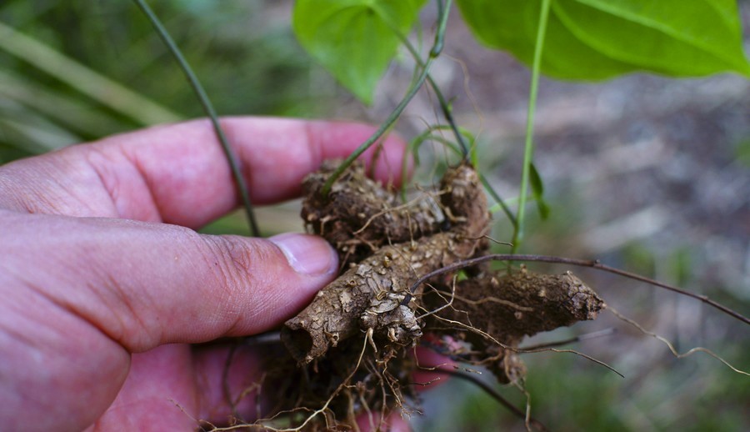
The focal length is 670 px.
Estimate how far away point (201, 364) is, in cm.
18.9
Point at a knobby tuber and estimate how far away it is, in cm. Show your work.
Position in the image: (387, 268)
Edge pixels: (295, 357), (478, 182)
Apparent size = sqrt((478 - 295)**2 + (357 - 182)**2) = 253 px
True size ~ 5.7 cm
Depth = focal length * true size / apparent size = 670 * 5.7 / 253 = 15.1 cm
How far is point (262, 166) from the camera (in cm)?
21.5
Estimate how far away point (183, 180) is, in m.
0.200
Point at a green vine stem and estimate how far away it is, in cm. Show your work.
Position in the image: (459, 133)
Edge pixels: (399, 33), (514, 228)
Apparent size = sqrt((514 - 399)**2 + (228 - 33)**2) = 226 px
True size ~ 5.8 cm
Depth = focal length * true size / apparent size = 670 * 5.8 / 226 = 17.2 cm
